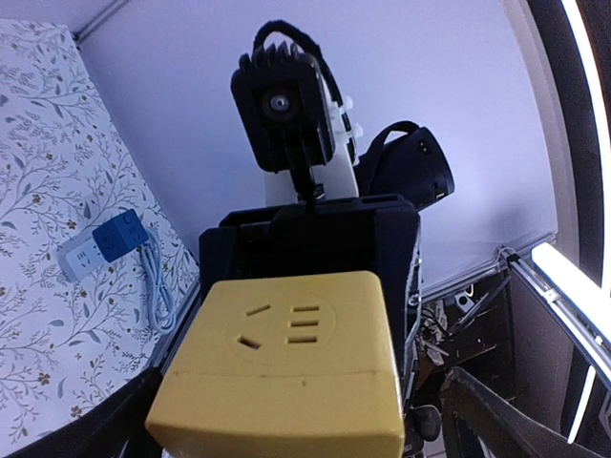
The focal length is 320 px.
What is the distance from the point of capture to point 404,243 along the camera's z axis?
12.7 centimetres

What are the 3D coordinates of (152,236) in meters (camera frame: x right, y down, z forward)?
(-0.313, 0.026, 0.631)

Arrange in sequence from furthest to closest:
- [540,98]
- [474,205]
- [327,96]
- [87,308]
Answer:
[540,98], [474,205], [87,308], [327,96]

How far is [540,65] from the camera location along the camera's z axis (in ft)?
4.460

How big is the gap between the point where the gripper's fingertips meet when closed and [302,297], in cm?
3.1

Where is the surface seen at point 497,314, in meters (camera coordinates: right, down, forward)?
(2.429, 1.126, 3.451)

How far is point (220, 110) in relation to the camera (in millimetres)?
682

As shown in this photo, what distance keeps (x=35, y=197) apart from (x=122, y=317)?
0.241 metres

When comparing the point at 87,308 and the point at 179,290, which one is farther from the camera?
the point at 179,290

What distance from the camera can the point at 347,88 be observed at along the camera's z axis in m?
0.657

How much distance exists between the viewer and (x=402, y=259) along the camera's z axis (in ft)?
0.398

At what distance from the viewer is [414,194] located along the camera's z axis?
0.223 metres

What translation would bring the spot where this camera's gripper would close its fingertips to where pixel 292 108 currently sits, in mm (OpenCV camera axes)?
(-4, -98, 31)

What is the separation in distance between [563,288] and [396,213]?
606 mm

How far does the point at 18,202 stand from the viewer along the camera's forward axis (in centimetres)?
34.8

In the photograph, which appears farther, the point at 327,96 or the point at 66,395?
the point at 66,395

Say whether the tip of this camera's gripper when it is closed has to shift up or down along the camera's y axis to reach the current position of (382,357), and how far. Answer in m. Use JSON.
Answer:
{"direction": "up", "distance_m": 0.021}

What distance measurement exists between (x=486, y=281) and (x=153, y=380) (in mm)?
919

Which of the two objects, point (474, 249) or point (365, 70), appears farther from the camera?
point (474, 249)

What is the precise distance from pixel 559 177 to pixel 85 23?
237.9 centimetres

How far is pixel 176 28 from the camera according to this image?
2.006 feet

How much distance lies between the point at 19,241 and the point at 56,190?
4.93 inches

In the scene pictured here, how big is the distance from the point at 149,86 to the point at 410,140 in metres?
0.676

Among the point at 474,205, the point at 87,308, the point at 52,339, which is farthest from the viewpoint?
the point at 474,205

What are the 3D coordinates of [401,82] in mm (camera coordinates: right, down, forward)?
(216, -309, 645)

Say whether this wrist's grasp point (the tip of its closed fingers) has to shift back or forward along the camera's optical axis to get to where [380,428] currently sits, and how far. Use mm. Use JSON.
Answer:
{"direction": "back", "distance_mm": 39}

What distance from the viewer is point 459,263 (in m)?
0.801
